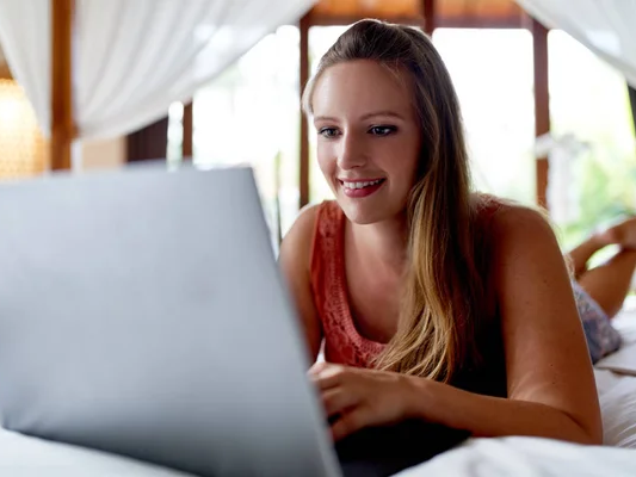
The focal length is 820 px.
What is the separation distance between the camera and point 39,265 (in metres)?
0.74

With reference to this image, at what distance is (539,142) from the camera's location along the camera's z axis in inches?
195

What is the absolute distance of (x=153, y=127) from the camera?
5098 millimetres

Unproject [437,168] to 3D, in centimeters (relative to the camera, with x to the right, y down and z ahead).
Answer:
(20, -12, 136)

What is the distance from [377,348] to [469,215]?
29 cm

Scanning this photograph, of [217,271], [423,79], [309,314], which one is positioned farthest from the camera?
[309,314]

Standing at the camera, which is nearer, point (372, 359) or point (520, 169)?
point (372, 359)

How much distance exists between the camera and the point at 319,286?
159cm

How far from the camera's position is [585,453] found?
826 mm

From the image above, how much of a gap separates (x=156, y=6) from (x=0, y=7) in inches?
25.7

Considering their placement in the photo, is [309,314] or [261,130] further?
[261,130]

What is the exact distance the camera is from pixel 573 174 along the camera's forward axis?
4.73 metres

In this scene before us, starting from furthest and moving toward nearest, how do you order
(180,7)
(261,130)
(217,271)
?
(261,130), (180,7), (217,271)

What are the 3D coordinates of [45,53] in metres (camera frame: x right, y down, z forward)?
(-1.17, -0.80, 3.50)

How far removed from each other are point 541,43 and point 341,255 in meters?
4.27

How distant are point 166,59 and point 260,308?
3.27 m

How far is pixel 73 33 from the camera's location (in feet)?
11.8

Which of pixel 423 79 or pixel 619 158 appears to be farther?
pixel 619 158

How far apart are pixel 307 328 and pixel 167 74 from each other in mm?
2376

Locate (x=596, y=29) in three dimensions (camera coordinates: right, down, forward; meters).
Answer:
(1.32, -1.00, 3.91)

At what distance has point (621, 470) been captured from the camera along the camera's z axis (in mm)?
776

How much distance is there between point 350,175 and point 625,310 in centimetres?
210

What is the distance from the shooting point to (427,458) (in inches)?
35.5
